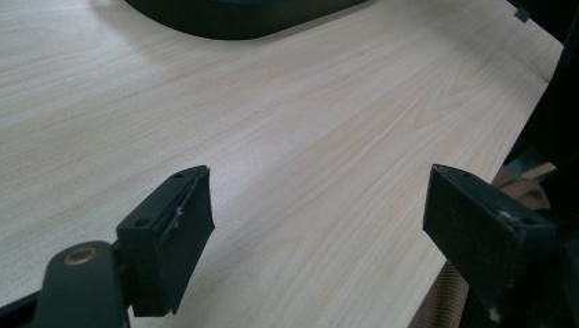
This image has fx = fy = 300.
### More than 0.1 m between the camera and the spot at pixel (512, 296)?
Nope.

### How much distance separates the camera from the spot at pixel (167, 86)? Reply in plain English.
Close to 0.178 m.

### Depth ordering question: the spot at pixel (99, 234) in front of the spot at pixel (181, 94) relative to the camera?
Yep.

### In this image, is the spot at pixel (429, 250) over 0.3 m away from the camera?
Nope.

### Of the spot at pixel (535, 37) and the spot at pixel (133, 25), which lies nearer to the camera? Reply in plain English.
It's the spot at pixel (133, 25).

